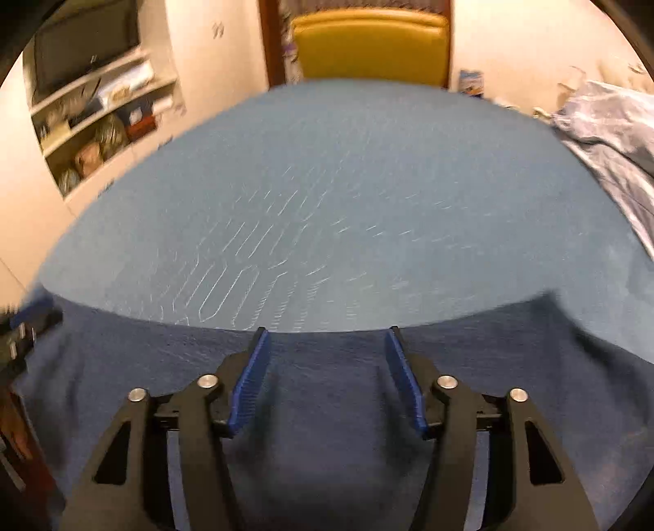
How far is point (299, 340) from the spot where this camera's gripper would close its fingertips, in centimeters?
3.7

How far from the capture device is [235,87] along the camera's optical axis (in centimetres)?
159.9

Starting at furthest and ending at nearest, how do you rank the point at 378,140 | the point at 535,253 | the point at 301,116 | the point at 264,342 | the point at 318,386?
the point at 301,116 > the point at 378,140 > the point at 535,253 > the point at 318,386 > the point at 264,342

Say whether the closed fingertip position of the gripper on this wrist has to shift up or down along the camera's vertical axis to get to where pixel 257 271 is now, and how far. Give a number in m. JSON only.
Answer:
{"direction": "up", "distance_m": 0.040}

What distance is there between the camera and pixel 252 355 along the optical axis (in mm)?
99

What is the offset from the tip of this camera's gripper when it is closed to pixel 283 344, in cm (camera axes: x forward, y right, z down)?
(2.8, -3.0, 0.7)

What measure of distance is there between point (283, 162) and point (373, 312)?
272 mm

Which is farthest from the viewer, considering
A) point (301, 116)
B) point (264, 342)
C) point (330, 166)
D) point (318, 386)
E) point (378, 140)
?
point (301, 116)

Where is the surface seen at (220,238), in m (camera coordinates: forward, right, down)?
(0.236, -0.108, -0.037)

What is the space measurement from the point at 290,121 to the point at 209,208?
1.151 feet

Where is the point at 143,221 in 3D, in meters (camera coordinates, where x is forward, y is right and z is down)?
(0.279, -0.255, -0.074)

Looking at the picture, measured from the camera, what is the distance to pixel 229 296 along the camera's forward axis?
187 mm

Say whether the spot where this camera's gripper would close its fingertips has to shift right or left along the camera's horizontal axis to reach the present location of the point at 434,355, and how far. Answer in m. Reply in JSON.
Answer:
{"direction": "right", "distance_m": 0.064}

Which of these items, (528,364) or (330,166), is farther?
(330,166)

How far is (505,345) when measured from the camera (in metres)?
0.14

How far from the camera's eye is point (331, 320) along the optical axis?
16.9cm

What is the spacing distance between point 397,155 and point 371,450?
36.8cm

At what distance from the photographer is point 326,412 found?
0.13 m

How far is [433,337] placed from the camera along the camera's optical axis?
0.15 metres

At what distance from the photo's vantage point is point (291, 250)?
0.22 metres

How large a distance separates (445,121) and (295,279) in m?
0.57

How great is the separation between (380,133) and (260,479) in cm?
50.4

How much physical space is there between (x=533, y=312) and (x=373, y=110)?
598 millimetres

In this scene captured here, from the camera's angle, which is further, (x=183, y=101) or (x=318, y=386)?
(x=183, y=101)

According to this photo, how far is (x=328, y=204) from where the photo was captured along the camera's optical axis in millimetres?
262

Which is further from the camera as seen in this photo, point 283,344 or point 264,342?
point 283,344

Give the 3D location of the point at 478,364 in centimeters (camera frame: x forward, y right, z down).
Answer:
(13.4, 9.4, 5.6)
